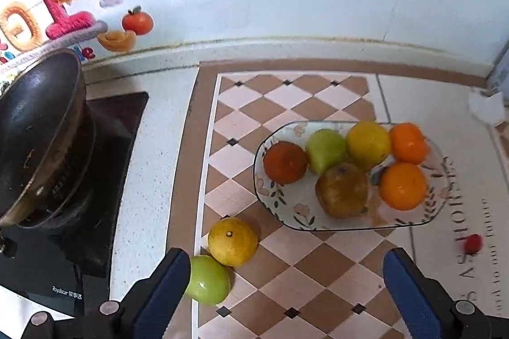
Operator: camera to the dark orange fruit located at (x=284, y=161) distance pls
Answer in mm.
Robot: ~326 millimeters
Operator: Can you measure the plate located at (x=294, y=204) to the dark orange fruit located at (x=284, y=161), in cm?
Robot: ~6.2 centimeters
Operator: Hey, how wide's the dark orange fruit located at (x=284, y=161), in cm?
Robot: ~5.2 centimeters
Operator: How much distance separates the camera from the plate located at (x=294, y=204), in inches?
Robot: ~13.9 inches
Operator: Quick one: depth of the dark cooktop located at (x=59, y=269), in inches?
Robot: ~12.0 inches
